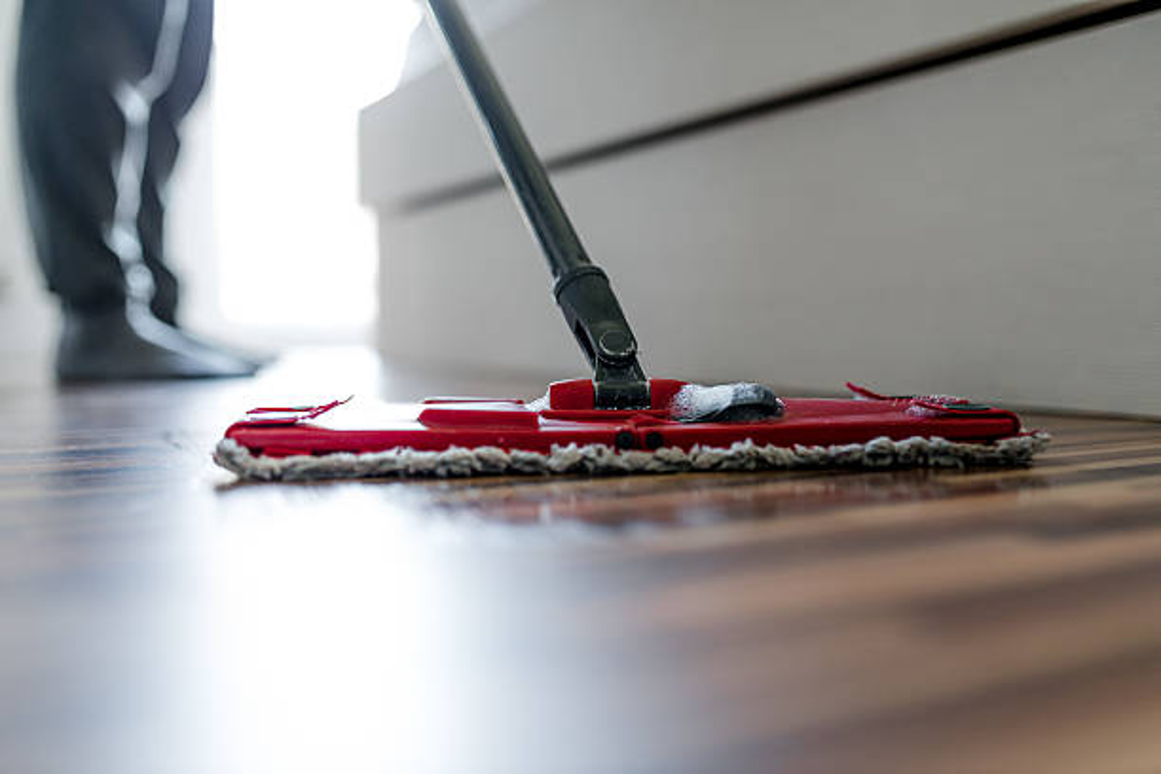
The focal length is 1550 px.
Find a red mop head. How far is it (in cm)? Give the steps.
Pixel: (625, 437)
Edges: (221, 442), (1046, 437)
Apparent size = sqrt((1046 - 221)^2 + (442 - 437)^2) = 825 px
Physical size ≈ 43.5 cm
Depth = focal length * physical size / apparent size = 1550 * 43.5 / 825 = 81.7 cm
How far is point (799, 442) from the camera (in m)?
0.82
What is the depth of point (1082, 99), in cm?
113.2
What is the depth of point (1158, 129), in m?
1.08
